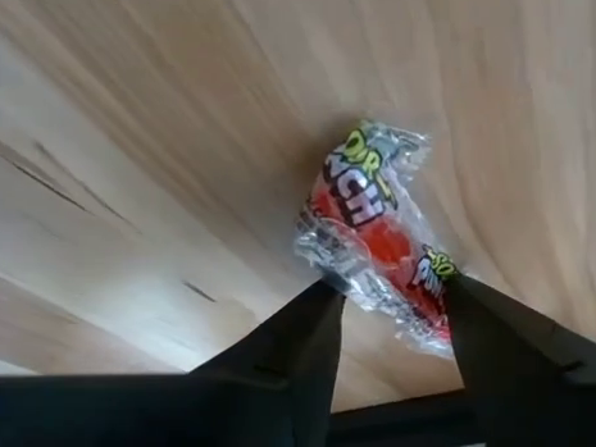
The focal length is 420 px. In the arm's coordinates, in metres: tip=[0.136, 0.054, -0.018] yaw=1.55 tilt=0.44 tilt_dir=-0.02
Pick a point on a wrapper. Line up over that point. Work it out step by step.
Wrapper: pixel (409, 305)
Where the gripper would land: (399, 288)
Gap right in the picture ≈ 0.002 m
Gap up in the picture ≈ 0.007 m (as if seen from straight overhead; perspective puts the point's pixel below the landing spot)
Picture right, in the arm's axes = (cos(yaw), sin(yaw)) = (cos(1.55), sin(1.55)) = (0.021, 1.000)
Picture up, in the arm's axes = (-sin(yaw), cos(yaw)) = (-1.000, 0.021)
Move = gap right × picture right + gap up × picture up = 0.002 × (0.021, 1.000) + 0.007 × (-1.000, 0.021) = (-0.007, 0.002) m
Target = tip + move = (0.136, 0.054) + (-0.007, 0.002) = (0.129, 0.056) m
Length of the move = √((-0.007)² + 0.002²) = 0.007 m
Lined up before moving (within 0.02 m)? 0.007 < 0.02, so yes
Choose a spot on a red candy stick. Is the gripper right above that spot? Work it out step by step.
Red candy stick: pixel (377, 236)
Where the gripper would land: (399, 288)
Gap right in the picture ≈ -0.007 m
Gap up in the picture ≈ 0.031 m
Picture right, in the arm's axes = (cos(yaw), sin(yaw)) = (cos(1.55), sin(1.55)) = (0.021, 1.000)
Picture up, in the arm's axes = (-sin(yaw), cos(yaw)) = (-1.000, 0.021)
Move = gap right × picture right + gap up × picture up = -0.007 × (0.021, 1.000) + 0.031 × (-1.000, 0.021) = (-0.031, -0.006) m
Target = tip + move = (0.136, 0.054) + (-0.031, -0.006) = (0.105, 0.048) m
Length of the move = √((-0.031)² + (-0.006)²) = 0.032 m
Lined up (within 0.02 m)? 0.032 ≥ 0.02, so no
